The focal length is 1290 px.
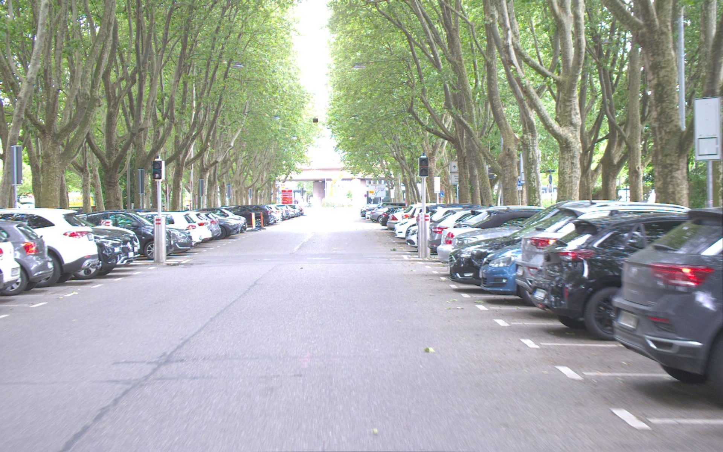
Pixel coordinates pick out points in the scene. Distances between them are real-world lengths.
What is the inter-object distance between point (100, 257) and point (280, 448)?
19.8 metres

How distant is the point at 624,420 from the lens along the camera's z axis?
29.9 feet

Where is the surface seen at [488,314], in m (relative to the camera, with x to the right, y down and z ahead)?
(1.80, 1.28, 17.92)

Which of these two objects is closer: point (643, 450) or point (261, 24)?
point (643, 450)

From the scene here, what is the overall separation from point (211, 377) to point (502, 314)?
278 inches

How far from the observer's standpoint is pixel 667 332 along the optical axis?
9582mm

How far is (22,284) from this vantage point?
22.4 metres

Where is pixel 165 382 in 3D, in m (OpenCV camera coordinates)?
(-1.67, 1.38, 11.07)

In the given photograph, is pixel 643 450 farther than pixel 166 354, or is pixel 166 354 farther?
pixel 166 354

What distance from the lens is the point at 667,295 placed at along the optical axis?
378 inches

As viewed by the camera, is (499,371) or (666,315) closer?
(666,315)

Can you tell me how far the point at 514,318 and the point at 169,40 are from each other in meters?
57.7

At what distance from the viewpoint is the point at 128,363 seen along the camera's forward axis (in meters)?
12.7

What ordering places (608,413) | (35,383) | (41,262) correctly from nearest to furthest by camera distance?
1. (608,413)
2. (35,383)
3. (41,262)

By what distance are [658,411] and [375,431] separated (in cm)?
223

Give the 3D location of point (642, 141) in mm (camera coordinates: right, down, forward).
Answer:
(13902, -3917, 63212)

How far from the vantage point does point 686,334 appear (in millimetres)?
9439

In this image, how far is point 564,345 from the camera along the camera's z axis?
14.0m

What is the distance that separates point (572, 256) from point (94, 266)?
14500mm

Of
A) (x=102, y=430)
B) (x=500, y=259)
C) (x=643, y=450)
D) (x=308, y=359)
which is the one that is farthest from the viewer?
(x=500, y=259)

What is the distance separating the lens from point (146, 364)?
494 inches

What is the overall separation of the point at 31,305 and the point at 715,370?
1398cm

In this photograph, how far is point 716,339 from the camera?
936cm
